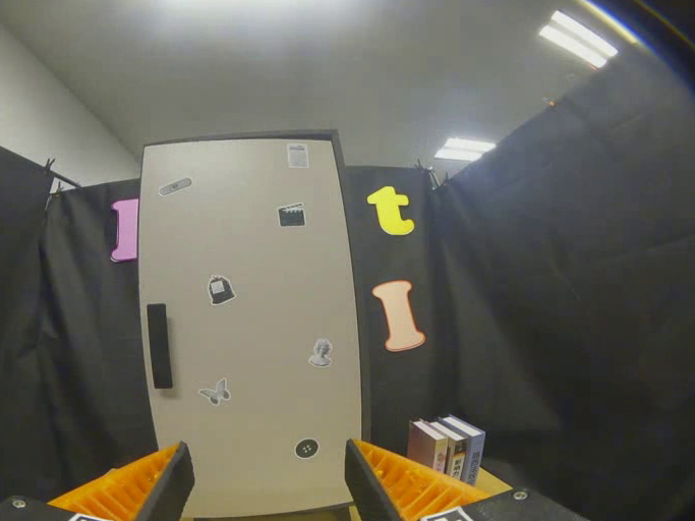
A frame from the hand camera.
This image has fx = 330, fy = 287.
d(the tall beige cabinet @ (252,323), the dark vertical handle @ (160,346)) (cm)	13.7
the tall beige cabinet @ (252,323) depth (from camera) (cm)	44.3
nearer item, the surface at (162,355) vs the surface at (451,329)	surface at (162,355)
